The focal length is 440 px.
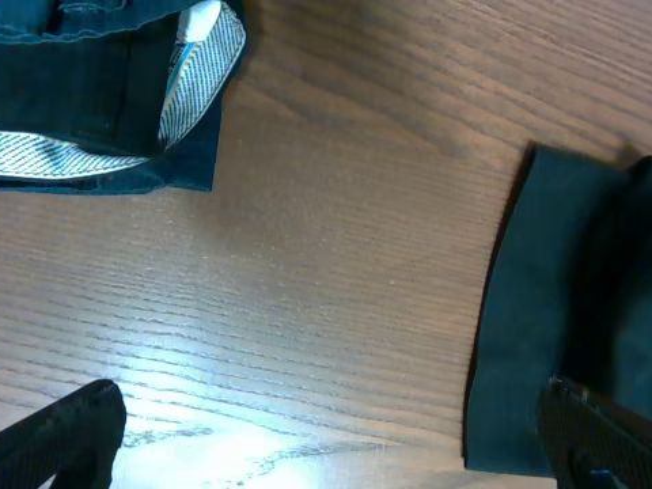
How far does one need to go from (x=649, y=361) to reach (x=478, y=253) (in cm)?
13.6

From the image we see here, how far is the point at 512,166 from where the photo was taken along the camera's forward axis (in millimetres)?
282

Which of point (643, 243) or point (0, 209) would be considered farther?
point (643, 243)

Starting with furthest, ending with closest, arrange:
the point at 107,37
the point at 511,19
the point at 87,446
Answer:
the point at 511,19
the point at 107,37
the point at 87,446

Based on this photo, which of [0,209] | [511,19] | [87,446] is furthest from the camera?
[511,19]

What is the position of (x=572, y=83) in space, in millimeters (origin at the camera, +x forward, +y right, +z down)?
(289, 164, -107)

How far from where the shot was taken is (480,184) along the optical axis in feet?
0.909

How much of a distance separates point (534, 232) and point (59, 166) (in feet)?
0.876

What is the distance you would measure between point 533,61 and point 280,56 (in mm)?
164

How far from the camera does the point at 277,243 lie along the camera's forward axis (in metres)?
0.252

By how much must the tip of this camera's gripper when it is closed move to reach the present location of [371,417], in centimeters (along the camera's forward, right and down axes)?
(17.1, 2.7, 7.1)

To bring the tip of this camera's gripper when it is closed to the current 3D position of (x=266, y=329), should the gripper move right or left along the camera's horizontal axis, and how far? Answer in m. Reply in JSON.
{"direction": "left", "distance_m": 0.034}

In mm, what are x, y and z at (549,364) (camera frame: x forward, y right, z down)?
(288, 148, 80)

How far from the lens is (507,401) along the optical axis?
284 millimetres

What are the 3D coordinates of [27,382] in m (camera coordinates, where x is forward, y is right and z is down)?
(0.228, -0.154, 0.071)

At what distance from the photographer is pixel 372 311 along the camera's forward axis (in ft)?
0.868

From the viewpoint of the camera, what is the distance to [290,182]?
0.252 metres

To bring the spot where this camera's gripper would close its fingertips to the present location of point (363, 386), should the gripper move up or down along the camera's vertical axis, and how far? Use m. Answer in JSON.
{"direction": "down", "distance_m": 0.051}

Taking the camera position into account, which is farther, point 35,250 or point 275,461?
point 275,461

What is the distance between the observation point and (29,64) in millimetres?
163

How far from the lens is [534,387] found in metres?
0.287

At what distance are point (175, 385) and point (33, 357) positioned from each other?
0.239ft

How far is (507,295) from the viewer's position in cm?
28.1

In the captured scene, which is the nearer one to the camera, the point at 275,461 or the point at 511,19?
the point at 275,461

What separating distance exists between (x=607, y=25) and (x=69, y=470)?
37.2 centimetres

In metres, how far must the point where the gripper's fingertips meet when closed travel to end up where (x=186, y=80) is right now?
0.160

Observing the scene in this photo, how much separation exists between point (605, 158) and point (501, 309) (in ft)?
0.419
